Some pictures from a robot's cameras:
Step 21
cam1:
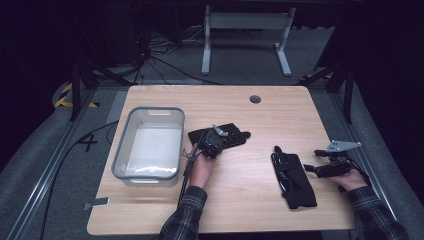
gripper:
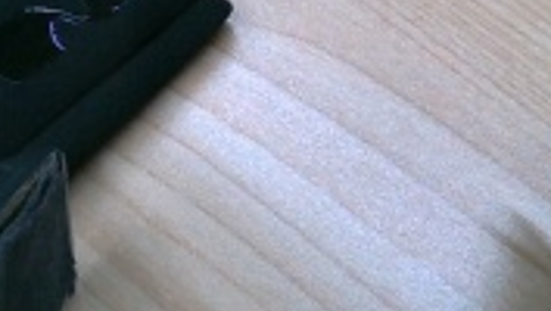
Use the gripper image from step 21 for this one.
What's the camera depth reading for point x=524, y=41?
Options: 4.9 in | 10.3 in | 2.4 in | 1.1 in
4.9 in
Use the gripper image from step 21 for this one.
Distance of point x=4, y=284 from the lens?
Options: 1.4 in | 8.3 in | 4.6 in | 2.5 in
2.5 in
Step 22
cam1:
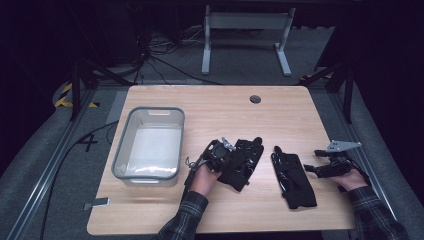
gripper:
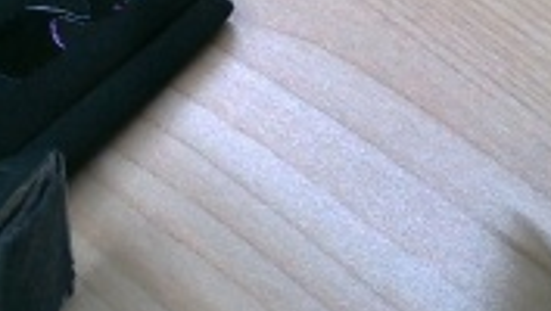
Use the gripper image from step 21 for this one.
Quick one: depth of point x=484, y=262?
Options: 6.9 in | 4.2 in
4.2 in
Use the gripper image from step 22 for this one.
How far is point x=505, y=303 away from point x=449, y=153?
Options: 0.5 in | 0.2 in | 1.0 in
1.0 in
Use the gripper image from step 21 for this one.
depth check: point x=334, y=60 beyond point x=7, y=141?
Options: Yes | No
Yes
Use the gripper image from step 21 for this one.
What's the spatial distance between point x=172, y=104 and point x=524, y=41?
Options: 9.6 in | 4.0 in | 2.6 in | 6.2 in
2.6 in
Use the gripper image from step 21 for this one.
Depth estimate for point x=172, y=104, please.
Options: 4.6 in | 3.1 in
4.6 in
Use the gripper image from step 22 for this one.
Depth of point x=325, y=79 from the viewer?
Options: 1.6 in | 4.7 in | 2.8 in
4.7 in
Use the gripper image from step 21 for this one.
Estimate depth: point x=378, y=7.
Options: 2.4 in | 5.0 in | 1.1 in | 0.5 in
5.0 in
